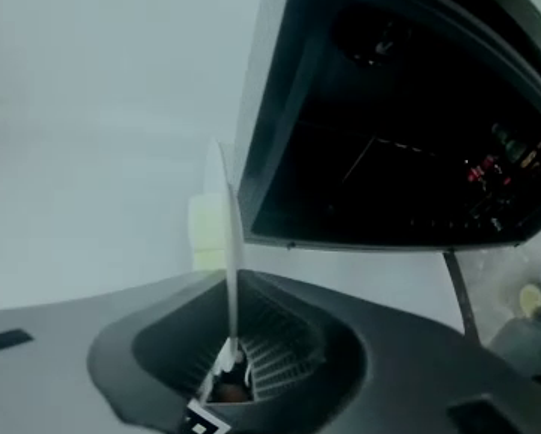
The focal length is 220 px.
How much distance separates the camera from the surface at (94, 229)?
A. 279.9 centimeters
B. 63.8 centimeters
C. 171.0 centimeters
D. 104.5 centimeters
B
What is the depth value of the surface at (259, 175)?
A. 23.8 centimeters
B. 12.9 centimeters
A
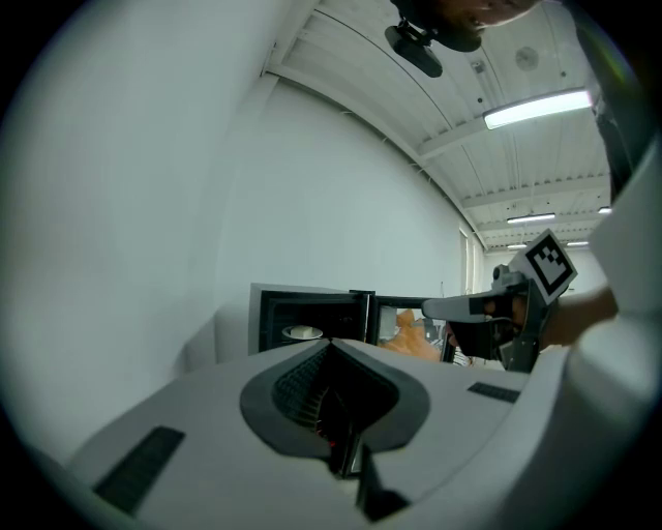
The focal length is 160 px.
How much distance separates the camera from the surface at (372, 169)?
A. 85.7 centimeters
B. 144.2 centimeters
B
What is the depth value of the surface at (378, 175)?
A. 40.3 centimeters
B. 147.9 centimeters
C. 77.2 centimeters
B
